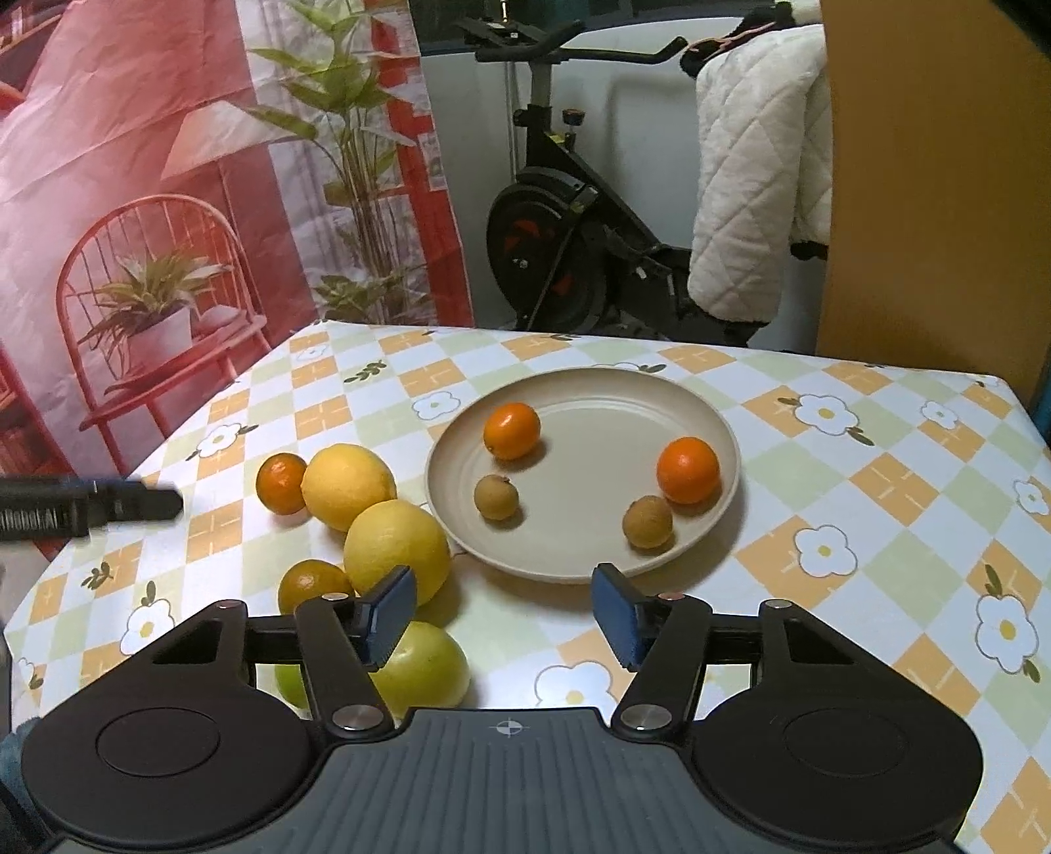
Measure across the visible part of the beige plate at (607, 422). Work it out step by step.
Physical size ≈ 19.4 cm
Edges: (427, 499), (738, 449)
Size in pixels = √((738 - 427)² + (499 - 449)²) = 315 px
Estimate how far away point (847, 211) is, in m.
0.402
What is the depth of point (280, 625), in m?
0.085
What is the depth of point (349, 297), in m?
1.018
